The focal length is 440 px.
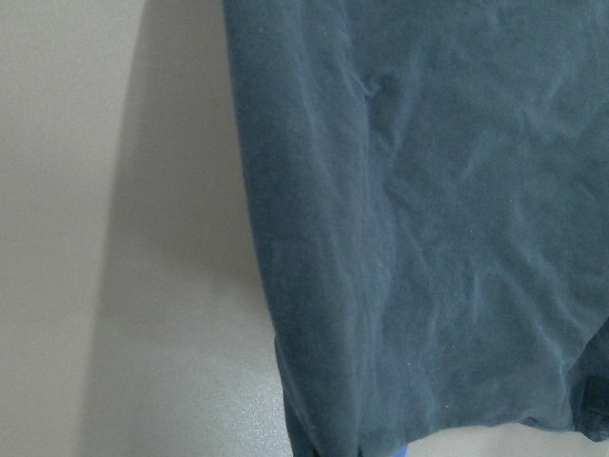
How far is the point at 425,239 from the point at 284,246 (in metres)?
0.12

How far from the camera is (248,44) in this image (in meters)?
0.18

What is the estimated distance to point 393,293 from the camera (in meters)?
0.26

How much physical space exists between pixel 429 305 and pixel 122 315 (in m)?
0.17

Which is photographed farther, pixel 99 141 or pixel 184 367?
pixel 184 367

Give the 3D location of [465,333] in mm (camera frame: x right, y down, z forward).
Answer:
(101, 65, 279)

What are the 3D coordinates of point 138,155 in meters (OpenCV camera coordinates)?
(-0.077, -0.035, 0.204)

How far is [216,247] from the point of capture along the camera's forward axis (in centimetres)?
22.0

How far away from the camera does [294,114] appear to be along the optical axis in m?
0.18

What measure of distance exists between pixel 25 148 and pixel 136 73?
0.188ft

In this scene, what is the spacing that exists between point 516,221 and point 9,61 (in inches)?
11.43

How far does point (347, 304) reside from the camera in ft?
0.56

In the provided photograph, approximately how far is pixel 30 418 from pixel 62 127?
13.0cm

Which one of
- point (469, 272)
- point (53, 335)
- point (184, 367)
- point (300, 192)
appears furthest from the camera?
point (469, 272)

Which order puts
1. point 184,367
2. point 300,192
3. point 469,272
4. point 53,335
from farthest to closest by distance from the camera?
point 469,272
point 184,367
point 53,335
point 300,192

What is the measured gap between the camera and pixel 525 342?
0.968 ft

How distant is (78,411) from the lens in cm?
20.3

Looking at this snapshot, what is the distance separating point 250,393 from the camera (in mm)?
234

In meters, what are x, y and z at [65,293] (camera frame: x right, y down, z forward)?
(-0.107, 0.028, 0.198)

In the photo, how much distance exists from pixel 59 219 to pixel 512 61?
0.27 meters

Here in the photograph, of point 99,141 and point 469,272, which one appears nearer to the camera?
point 99,141

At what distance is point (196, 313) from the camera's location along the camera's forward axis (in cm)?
22.0

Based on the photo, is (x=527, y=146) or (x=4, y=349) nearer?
(x=4, y=349)
